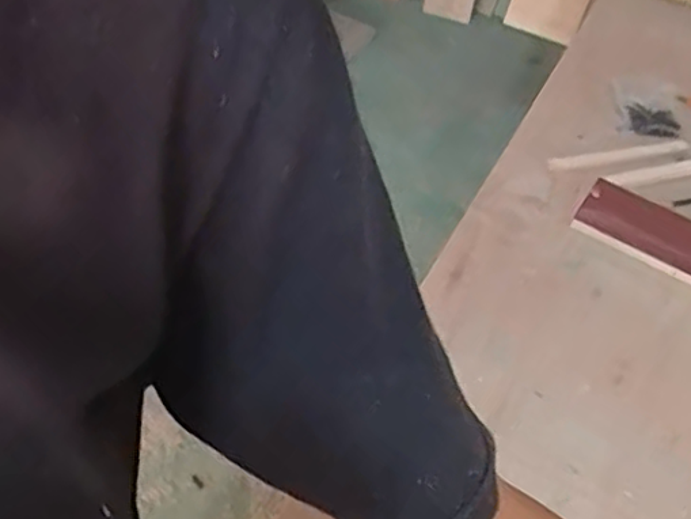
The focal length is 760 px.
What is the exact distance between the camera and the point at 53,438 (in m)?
0.21

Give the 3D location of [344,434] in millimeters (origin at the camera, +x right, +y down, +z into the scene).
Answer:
(0, 56, 244)

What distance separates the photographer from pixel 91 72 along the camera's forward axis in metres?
0.18

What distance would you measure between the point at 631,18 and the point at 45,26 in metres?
1.08

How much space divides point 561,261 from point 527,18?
1.87 m

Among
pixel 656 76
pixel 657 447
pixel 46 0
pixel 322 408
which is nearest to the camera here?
pixel 46 0

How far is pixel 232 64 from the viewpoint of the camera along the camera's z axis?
0.19 m

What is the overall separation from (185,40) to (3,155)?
1.94 inches

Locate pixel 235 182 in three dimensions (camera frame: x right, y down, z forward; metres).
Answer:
(-0.029, -0.020, 0.199)

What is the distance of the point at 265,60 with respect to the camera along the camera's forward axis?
196 mm

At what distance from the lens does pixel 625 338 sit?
0.73 m

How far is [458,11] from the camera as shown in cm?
260.8

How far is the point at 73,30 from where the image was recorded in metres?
0.17

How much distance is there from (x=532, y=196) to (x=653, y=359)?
234 mm

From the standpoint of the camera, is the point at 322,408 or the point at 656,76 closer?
the point at 322,408

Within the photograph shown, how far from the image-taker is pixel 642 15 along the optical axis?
43.12 inches

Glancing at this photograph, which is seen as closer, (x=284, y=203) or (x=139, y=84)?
(x=139, y=84)

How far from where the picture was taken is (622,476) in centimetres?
63.9

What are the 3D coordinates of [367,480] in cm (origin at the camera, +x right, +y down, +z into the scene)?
(0.7, 7.5, 25.7)

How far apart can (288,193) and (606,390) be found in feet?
1.88

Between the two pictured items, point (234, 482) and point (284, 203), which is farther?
point (234, 482)

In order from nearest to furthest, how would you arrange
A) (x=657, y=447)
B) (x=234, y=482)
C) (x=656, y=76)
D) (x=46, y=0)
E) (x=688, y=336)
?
(x=46, y=0) < (x=657, y=447) < (x=688, y=336) < (x=656, y=76) < (x=234, y=482)

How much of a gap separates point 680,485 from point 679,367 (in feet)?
0.39
